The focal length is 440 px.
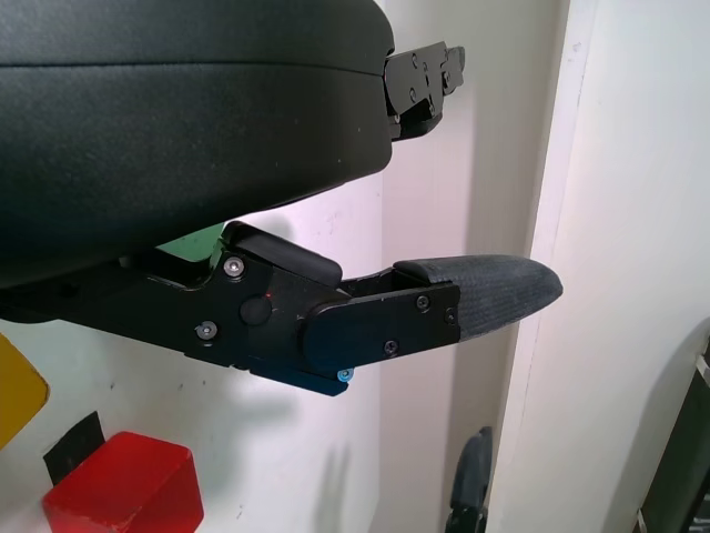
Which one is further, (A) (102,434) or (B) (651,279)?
(B) (651,279)

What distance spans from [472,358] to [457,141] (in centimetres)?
35.1

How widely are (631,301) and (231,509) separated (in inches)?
23.03

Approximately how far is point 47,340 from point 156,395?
8.9 centimetres

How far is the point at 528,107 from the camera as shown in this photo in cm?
55.9

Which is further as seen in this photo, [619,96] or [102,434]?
[619,96]

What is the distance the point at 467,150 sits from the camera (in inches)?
23.75

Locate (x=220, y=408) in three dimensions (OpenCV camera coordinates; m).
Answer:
(-0.105, 0.113, 0.340)

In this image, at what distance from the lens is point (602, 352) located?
66.3 cm

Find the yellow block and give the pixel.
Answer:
(18, 389)

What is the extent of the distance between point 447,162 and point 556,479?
1.978ft

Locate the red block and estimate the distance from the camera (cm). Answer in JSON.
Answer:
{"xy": [129, 486], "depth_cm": 19.8}

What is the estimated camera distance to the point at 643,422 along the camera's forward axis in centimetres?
69.6

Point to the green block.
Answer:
(190, 240)

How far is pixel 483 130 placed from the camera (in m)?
0.588

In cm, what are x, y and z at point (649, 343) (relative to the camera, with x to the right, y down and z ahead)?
(43.9, 11.8, 64.1)

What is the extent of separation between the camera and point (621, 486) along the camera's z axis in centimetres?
75.6

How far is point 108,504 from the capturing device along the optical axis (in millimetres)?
190

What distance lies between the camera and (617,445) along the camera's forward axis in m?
0.724
